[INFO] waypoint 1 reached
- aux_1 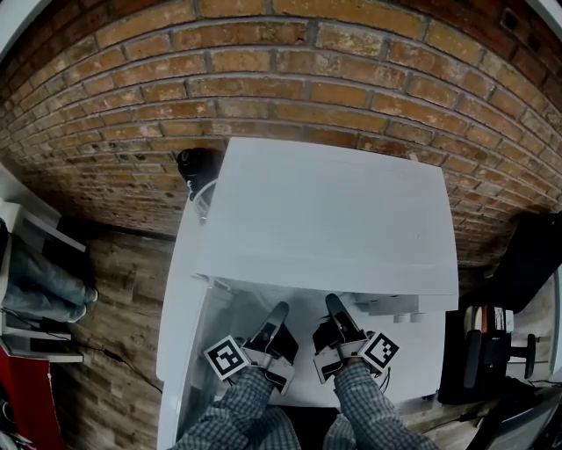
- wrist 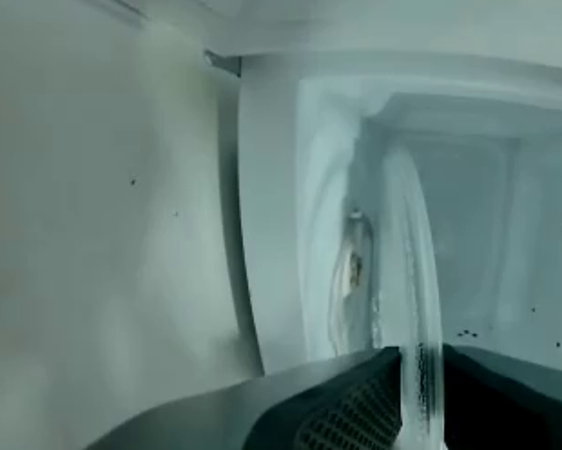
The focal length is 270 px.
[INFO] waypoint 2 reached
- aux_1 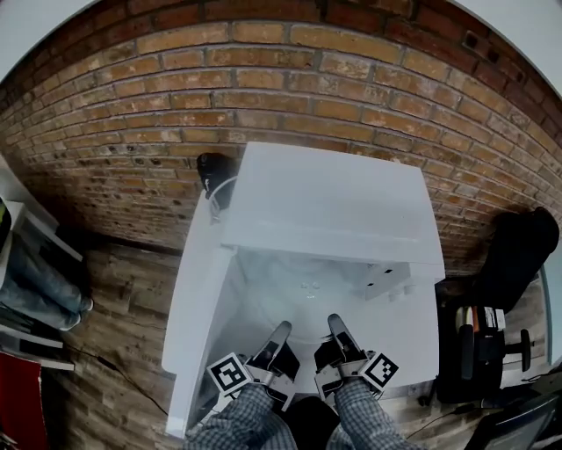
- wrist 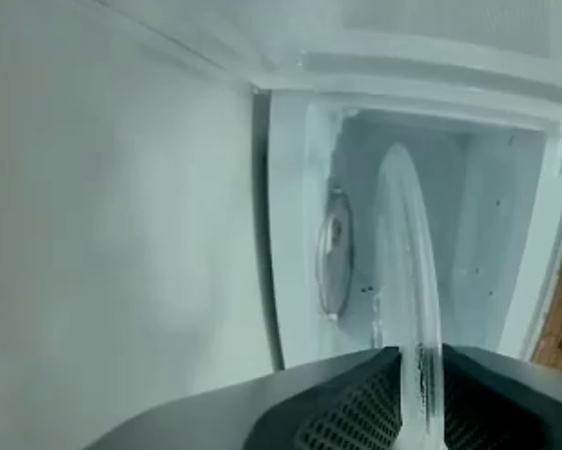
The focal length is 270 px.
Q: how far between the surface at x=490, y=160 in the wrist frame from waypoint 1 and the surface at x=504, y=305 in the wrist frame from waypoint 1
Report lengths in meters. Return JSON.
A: {"answer_m": 0.171}
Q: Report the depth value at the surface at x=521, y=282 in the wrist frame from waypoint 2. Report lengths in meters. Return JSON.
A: {"answer_m": 0.155}
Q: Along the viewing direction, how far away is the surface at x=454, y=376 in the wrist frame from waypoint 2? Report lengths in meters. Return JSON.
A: {"answer_m": 0.079}
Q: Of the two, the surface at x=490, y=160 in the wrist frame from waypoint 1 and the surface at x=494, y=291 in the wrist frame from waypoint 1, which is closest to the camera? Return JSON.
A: {"answer": "surface at x=490, y=160 in the wrist frame from waypoint 1"}
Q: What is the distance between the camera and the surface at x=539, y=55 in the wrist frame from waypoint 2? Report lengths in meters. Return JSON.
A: {"answer_m": 0.068}
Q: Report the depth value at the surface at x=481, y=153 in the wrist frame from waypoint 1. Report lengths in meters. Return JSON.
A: {"answer_m": 0.211}
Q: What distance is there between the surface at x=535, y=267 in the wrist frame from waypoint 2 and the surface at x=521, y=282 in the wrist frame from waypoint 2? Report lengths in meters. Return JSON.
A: {"answer_m": 0.017}
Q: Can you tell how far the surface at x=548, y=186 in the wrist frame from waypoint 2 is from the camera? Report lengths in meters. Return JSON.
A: {"answer_m": 0.130}
